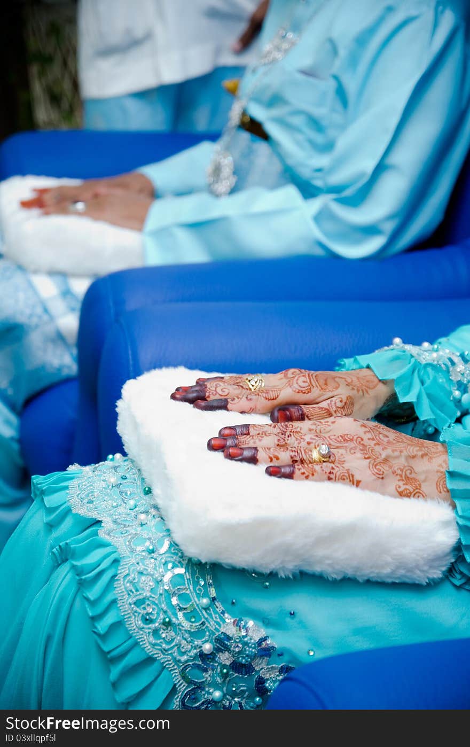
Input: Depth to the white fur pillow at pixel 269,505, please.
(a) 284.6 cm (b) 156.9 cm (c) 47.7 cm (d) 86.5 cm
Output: d
